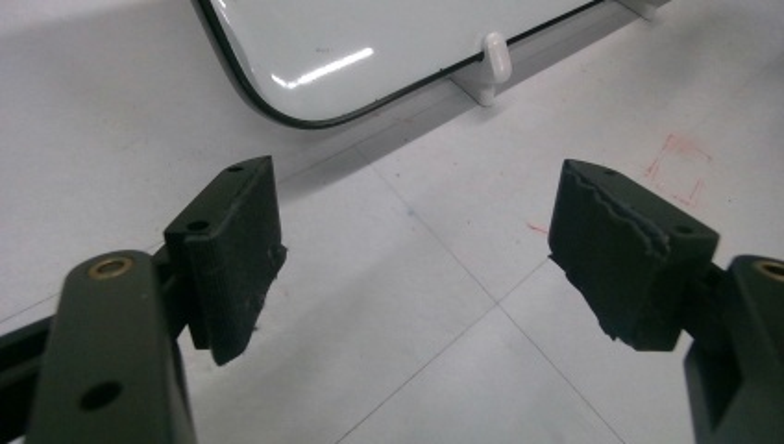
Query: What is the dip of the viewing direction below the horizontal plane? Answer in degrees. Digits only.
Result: 58
